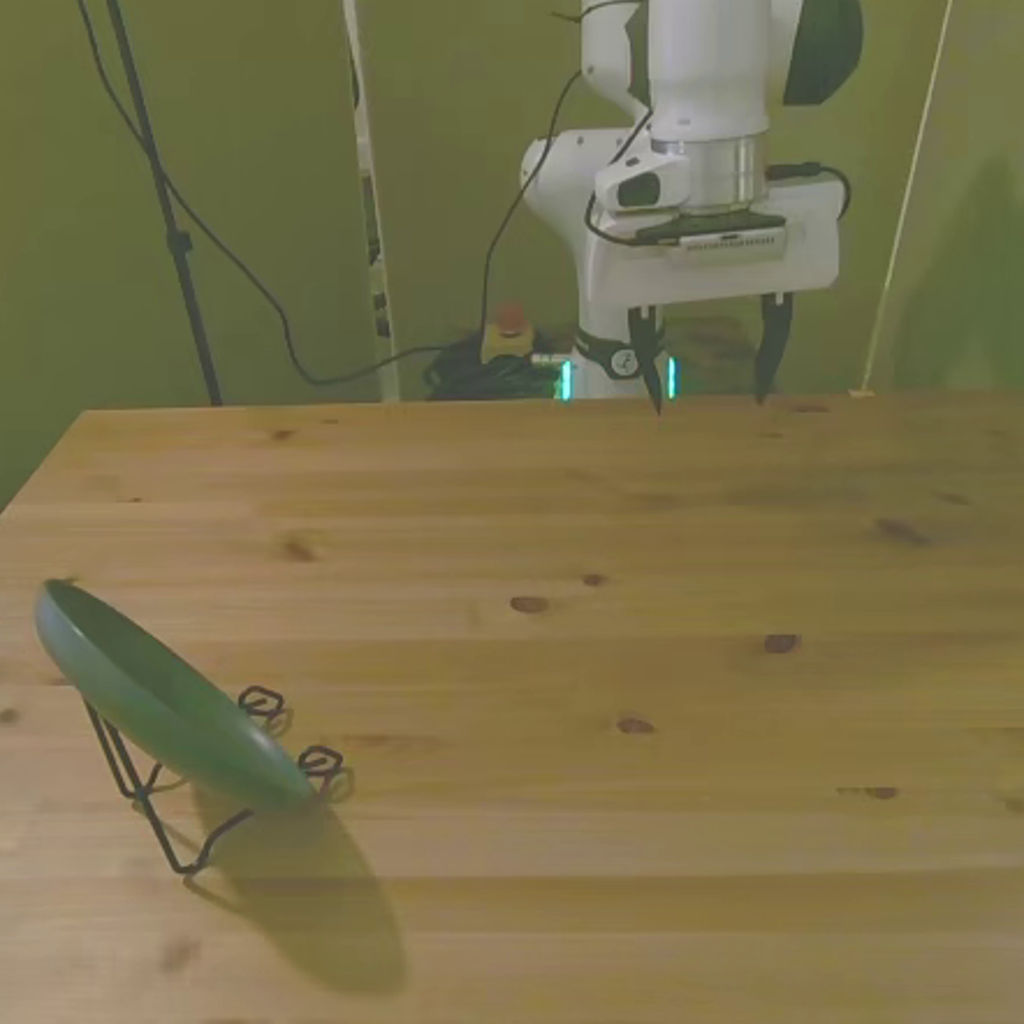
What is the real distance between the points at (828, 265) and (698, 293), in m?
0.10
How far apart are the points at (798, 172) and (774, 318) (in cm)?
11.2
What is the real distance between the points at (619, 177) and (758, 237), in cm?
11.6
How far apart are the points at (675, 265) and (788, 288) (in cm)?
9.2
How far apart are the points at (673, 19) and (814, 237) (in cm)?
19.4
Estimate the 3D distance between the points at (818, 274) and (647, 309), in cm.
13.3
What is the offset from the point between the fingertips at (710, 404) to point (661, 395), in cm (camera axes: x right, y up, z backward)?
-4.4, 0.7, 1.5
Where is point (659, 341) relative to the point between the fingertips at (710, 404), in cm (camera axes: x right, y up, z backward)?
-5.1, 4.8, 3.6
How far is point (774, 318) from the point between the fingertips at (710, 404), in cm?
9.0
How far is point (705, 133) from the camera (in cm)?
62.9
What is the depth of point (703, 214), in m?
0.67
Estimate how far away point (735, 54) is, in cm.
60.3
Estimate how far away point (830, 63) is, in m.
0.68
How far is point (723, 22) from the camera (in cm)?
59.4
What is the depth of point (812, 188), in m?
0.68
